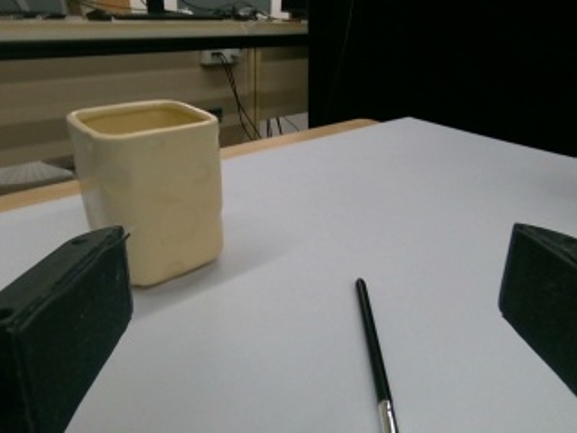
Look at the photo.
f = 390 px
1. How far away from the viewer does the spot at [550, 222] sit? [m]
0.381 m
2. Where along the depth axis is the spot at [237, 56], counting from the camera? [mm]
1603 mm
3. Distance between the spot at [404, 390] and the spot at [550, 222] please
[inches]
10.7 in
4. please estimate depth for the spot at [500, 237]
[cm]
35.2 cm
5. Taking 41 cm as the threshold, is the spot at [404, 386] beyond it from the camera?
no
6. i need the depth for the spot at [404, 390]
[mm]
206 mm
